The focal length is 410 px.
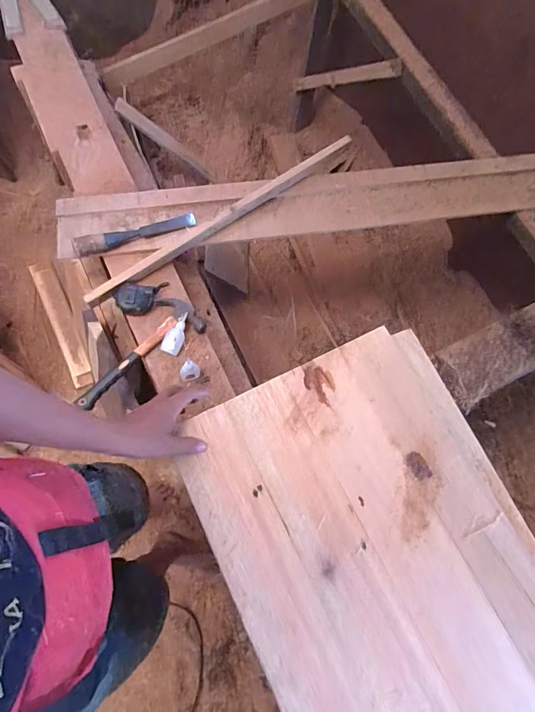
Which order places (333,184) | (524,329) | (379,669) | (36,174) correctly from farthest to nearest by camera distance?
(36,174) → (333,184) → (524,329) → (379,669)

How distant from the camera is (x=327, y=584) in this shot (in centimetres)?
56.7

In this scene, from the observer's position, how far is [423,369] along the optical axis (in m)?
0.700

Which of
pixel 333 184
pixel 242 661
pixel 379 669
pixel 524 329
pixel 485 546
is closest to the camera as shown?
pixel 379 669

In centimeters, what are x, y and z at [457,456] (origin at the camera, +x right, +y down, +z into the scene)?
(29.7, 15.6, 64.9)

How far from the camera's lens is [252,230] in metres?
0.893

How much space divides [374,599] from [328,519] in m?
0.117

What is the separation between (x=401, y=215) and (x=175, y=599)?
51.23 inches

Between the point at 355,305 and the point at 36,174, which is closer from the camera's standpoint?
the point at 355,305

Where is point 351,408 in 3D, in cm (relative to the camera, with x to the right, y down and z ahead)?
(13.2, 8.1, 64.9)

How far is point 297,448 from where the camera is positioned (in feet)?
2.045

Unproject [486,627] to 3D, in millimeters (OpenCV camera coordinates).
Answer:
(297, 367, 571)

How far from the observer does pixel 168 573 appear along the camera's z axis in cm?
133.0

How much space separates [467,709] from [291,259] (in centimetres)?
132.4

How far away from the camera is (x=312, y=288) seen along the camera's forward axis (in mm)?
1549

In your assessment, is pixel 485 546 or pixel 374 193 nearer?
pixel 485 546

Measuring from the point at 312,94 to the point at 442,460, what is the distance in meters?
1.867

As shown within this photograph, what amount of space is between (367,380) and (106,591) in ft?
1.515

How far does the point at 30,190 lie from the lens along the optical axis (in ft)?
5.176

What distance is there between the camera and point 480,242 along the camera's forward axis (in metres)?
1.553

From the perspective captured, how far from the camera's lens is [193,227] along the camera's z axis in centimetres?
87.0

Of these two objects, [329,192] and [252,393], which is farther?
[329,192]

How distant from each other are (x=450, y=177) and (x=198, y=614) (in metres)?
1.447
